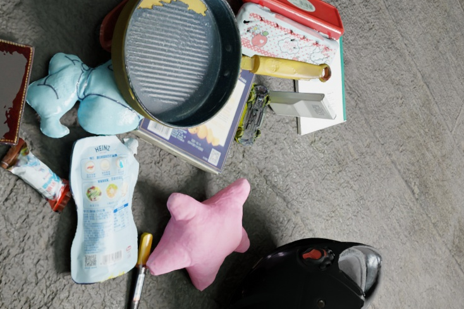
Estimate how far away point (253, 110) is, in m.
0.944
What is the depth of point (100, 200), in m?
0.749
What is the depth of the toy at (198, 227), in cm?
86.8
